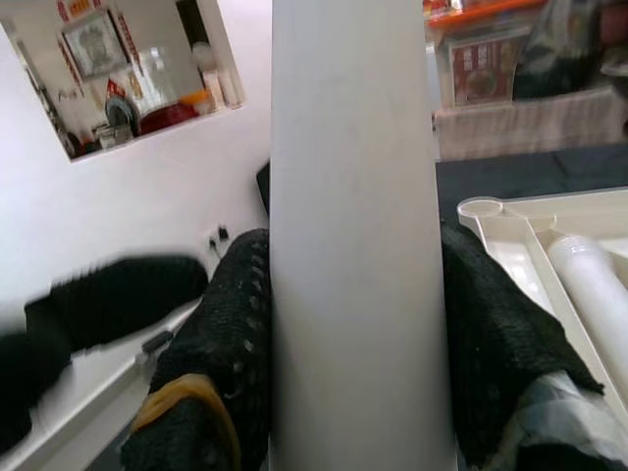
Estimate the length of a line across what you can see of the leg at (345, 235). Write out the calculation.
True size ≈ 3.1 cm
Edge pixels: (271, 237), (439, 233)
Size in the image = √((439 − 271)² + (237 − 233)²) = 168 px
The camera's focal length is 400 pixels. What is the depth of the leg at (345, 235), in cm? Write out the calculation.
Depth = focal length × true size ÷ size in the image = 400 × 3.1 ÷ 168 = 7.4 cm
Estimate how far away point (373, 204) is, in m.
0.069
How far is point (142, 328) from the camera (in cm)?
15.1
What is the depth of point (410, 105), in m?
0.072
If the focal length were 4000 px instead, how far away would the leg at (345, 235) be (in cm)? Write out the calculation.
Depth = focal length × true size ÷ size in the image = 4000 × 3.1 ÷ 168 = 73.8 cm
